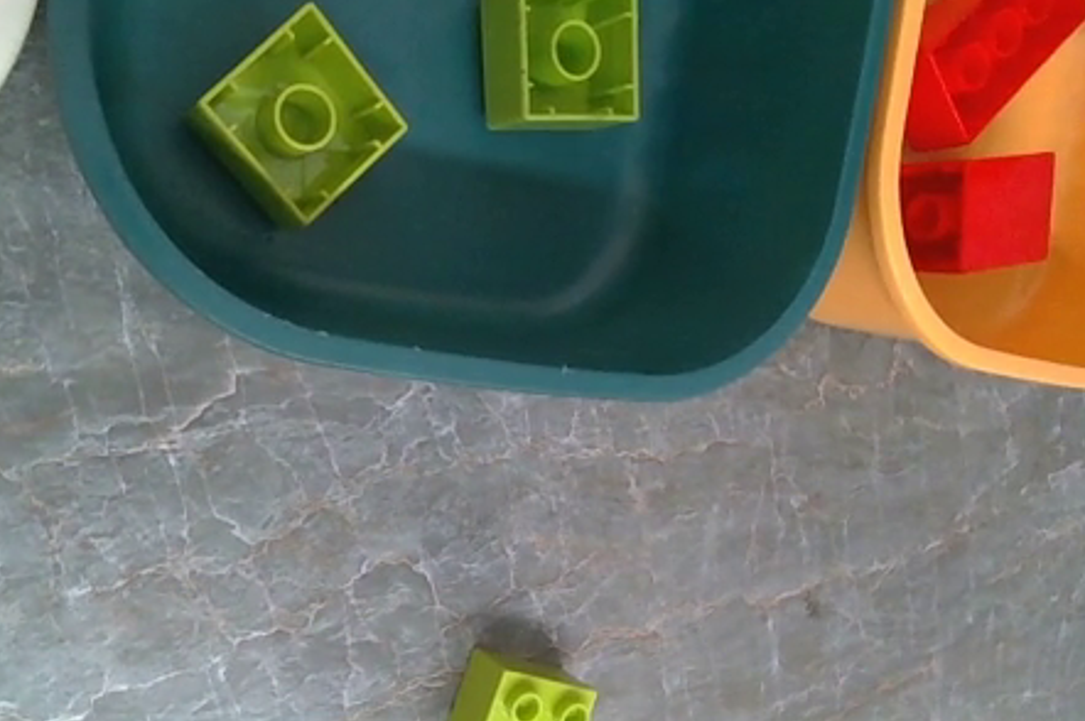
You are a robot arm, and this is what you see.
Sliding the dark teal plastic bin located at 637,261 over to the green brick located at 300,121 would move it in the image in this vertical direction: up.
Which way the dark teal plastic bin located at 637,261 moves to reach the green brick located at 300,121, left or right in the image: left.
